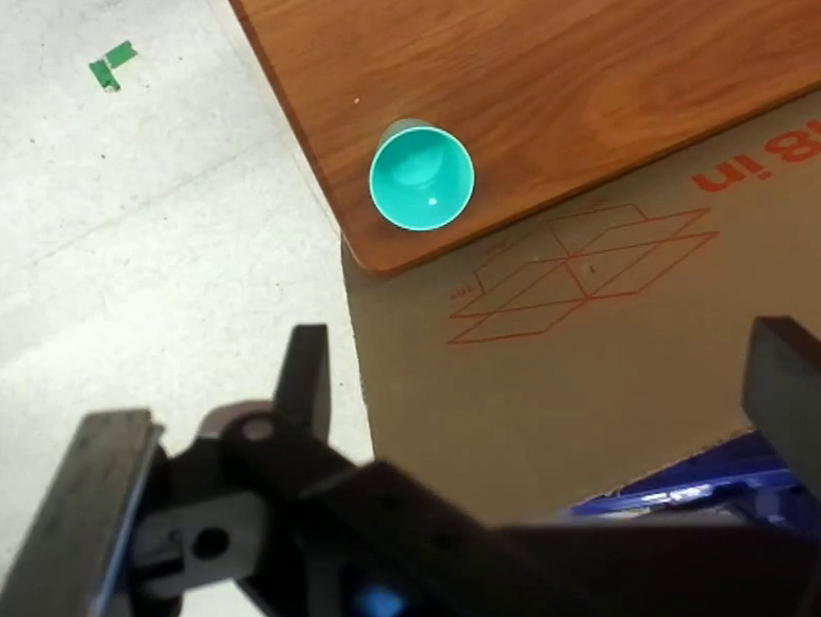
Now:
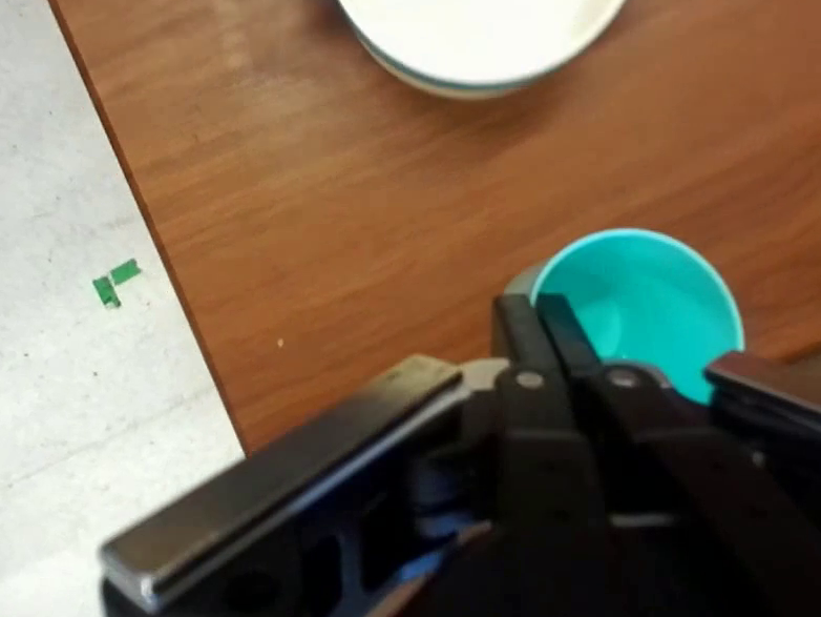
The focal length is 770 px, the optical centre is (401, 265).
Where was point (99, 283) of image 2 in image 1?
[95, 66]
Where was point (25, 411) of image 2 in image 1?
[40, 195]
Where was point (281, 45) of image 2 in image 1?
out of view
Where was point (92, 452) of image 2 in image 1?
[111, 231]
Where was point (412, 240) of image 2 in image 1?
[472, 3]
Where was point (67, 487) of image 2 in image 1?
[91, 263]
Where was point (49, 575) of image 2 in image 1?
[86, 341]
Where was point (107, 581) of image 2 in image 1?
on the gripper
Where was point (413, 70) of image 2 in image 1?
out of view
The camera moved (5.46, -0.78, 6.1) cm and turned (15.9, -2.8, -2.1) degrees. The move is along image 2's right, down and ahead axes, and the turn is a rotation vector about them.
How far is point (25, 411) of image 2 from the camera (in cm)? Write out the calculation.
In image 1: (40, 195)
Lens distortion: small
With the camera's turn undone = (40, 195) rotated by (-15.9, 2.8, 2.1) degrees = (80, 397)
Shift in x = 80 − 25 = 55 px
Pixels from centre = 80 − 401 = -321 px
Depth = (focal length × move right − pixels from centre × move ahead) / shift = (770 × 5.46 − (-321) × 6.1) / 55 = (4204.2 − (-1958.1)) / 55 = 6162.3 / 55 = 112.0 cm
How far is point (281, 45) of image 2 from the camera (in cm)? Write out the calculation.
In image 1: out of view, so can't triangulate
Depth by eye ≈ 35.0 cm
